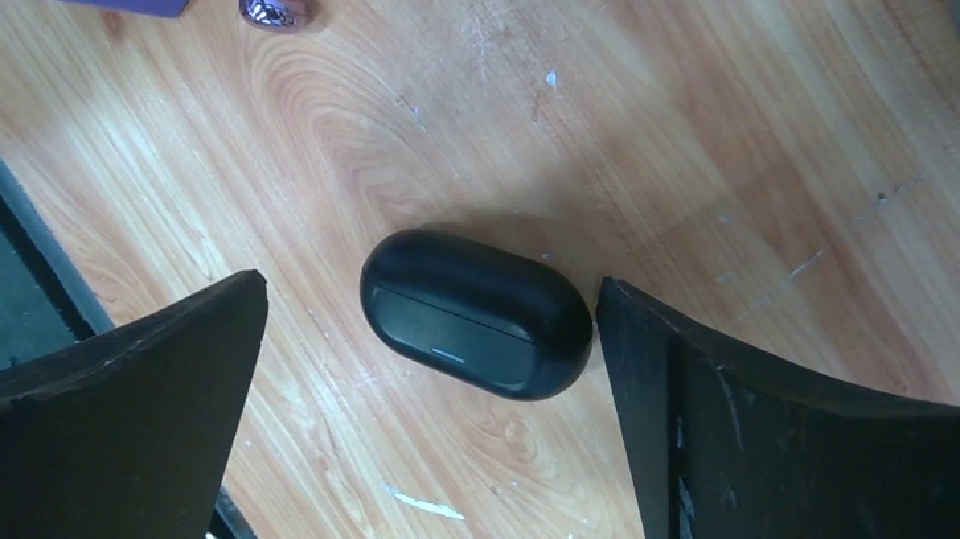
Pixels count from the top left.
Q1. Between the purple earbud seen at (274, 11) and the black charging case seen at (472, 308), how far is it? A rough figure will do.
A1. 9 cm

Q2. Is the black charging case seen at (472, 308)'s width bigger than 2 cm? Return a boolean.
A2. True

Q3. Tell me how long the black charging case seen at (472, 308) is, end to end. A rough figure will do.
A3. 6 cm

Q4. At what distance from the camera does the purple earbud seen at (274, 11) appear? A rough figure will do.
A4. 15 cm

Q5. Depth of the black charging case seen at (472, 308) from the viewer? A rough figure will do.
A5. 14 cm

